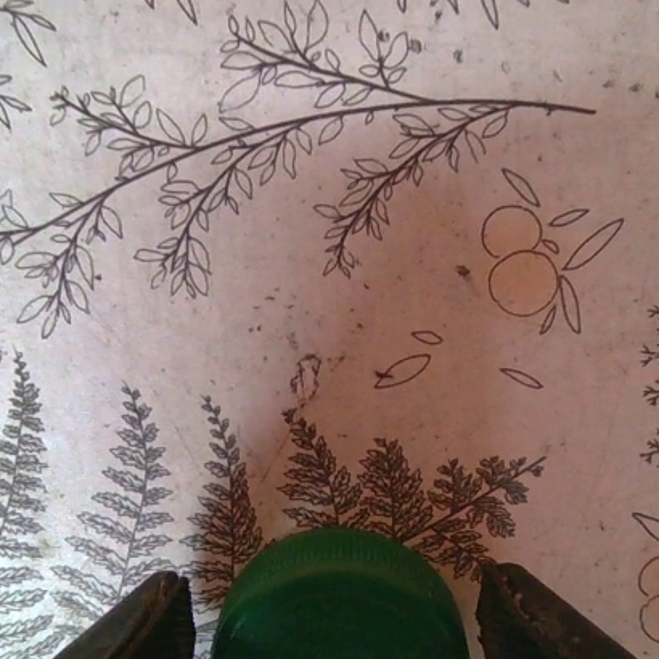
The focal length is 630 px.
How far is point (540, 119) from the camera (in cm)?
8.8
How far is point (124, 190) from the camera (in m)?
0.092
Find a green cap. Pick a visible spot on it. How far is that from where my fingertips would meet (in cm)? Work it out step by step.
Where the fingertips would meet: at (336, 599), depth ≈ 9.6 cm
Green cap: at (341, 650), depth ≈ 8.9 cm
Ahead = object depth - fingertip depth = 8.9 - 9.6 = -0.7 cm
Right of the fingertips ≈ 0.0 cm
Down from the fingertips ≈ 0.5 cm
Straight-line distance = √(ahead² + right² + down²) = √((-0.7)² + 0.0² + 0.5²) = 0.9 cm
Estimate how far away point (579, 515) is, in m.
0.098
